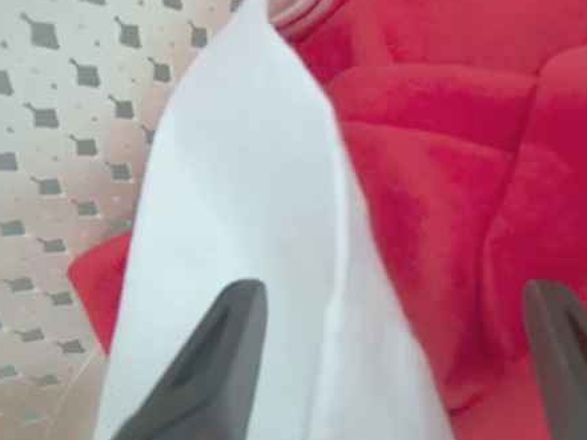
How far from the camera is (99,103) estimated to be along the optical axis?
170 millimetres

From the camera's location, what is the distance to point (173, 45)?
17.1 centimetres

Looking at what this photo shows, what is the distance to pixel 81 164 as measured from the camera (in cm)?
18.0

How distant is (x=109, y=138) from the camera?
7.10 inches

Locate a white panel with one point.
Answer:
(250, 188)

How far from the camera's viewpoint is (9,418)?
0.214 metres

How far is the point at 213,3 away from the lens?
0.169 meters

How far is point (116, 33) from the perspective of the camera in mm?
158
